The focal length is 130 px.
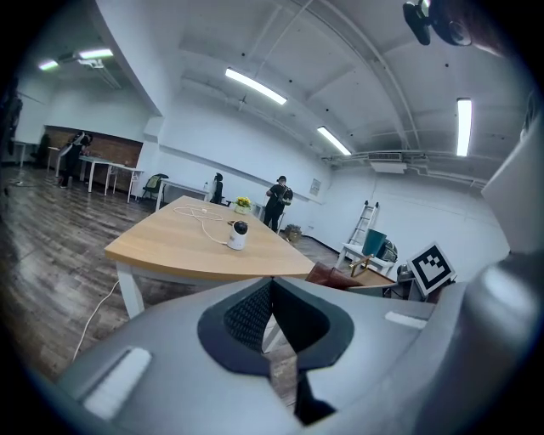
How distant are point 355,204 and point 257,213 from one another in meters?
3.118

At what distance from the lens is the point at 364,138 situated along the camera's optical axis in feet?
9.017

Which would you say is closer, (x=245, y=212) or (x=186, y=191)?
(x=245, y=212)

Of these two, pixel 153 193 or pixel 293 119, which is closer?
pixel 153 193

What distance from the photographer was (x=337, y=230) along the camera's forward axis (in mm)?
3964

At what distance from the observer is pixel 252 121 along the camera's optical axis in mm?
3075

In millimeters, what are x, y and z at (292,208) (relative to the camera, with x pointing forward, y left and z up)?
(4349, -732, 234)

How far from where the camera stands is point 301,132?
3323 millimetres

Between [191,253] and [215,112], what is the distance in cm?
374.9

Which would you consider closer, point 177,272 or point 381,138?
point 177,272

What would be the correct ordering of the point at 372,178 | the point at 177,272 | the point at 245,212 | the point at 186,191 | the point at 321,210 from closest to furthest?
the point at 177,272 → the point at 245,212 → the point at 186,191 → the point at 372,178 → the point at 321,210

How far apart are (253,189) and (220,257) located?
343.1 cm

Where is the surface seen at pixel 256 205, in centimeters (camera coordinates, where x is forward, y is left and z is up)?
(376.6, 44.6, 30.3)

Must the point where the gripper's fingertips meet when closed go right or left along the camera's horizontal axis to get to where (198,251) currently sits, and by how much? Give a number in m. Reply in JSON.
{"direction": "left", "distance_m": 0.246}

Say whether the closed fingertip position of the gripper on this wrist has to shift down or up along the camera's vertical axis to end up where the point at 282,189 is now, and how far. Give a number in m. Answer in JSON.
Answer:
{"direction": "up", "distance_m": 0.686}

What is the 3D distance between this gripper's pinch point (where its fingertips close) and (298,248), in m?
3.320

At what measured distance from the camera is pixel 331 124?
8.738 ft

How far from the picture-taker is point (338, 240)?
385.9cm

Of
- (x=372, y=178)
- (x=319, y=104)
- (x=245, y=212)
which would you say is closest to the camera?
(x=245, y=212)

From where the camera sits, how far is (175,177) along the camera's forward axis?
8.944 feet

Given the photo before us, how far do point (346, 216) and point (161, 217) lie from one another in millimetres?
4463

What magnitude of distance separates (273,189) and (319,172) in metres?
2.386

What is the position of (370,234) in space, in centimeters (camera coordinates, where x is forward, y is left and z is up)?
(119.8, -107.9, -21.4)

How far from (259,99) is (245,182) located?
2.191m

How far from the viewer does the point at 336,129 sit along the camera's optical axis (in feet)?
9.032

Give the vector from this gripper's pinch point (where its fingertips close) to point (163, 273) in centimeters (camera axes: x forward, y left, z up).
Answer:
(15.6, 29.5, -10.3)

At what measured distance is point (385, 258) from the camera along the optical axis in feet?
3.876
